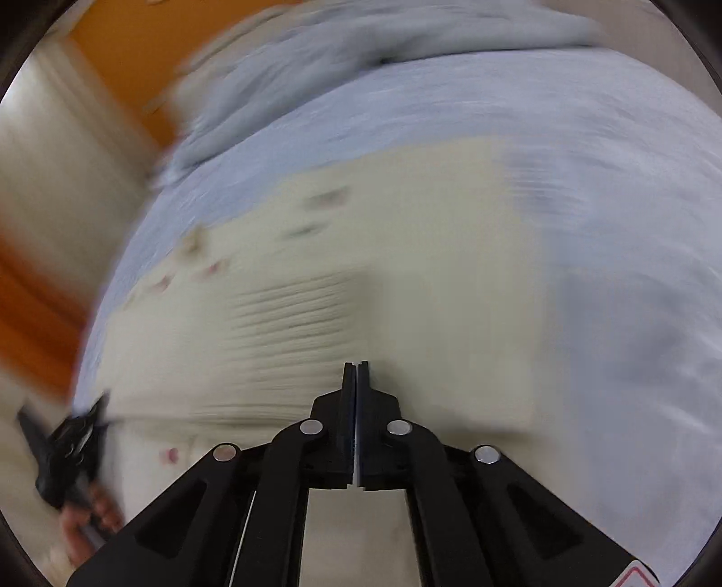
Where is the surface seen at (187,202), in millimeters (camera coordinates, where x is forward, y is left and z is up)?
(482, 374, 216)

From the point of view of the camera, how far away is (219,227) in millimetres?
300

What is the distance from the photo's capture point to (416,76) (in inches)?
15.04

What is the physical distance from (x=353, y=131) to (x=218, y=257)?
22.4cm

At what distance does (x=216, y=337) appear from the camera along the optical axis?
0.193 m

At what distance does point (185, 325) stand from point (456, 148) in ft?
0.944

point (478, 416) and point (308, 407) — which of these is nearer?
point (478, 416)

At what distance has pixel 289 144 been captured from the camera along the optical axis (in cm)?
37.6

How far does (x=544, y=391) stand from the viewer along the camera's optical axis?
0.310 ft

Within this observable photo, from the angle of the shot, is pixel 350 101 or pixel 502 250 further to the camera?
pixel 350 101

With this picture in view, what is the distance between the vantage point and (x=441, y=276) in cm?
14.6

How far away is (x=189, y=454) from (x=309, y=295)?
0.144 metres

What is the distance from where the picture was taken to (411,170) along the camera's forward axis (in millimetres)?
209

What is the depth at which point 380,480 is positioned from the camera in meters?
0.066

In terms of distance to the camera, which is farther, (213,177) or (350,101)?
(213,177)

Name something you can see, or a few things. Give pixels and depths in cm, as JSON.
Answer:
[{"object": "sweater", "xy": [406, 271], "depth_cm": 15.7}]

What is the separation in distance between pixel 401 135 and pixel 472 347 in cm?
23.7

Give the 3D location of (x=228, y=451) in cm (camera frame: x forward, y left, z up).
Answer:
(6.6, 3.9, -4.3)
